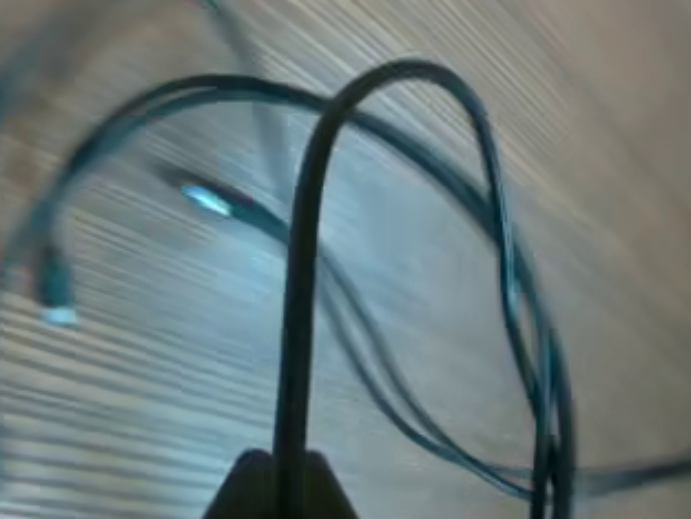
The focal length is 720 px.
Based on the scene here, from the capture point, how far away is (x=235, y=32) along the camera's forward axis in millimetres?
230

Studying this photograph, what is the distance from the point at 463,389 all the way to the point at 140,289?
20.0cm

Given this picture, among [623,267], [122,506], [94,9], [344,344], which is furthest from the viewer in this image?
[623,267]

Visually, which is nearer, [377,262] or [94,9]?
[94,9]

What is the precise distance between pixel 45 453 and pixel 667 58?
0.344m

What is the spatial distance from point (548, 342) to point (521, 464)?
8.6 cm

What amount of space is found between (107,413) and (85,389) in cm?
1.5

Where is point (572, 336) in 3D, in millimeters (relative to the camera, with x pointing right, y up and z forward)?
(130, -44, 427)

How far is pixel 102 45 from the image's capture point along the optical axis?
207 millimetres

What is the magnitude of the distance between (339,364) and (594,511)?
31.7 cm

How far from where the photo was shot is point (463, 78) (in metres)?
0.298

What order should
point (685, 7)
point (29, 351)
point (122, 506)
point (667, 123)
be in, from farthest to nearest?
point (667, 123)
point (685, 7)
point (122, 506)
point (29, 351)

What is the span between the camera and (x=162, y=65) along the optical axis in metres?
0.220

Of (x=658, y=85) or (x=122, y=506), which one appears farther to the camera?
(x=658, y=85)

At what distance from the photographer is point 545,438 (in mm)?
458

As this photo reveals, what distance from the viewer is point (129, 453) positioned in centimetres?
27.3

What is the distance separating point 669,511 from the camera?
0.630 meters

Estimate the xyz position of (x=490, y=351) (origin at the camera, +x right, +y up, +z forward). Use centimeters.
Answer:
(7.5, -4.8, 38.6)

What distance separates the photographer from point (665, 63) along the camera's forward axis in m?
0.375

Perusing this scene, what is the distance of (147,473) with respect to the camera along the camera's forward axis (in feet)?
0.927

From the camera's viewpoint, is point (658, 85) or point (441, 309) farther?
point (658, 85)

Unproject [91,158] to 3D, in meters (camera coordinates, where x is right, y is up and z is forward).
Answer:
(-0.080, 0.032, 0.219)
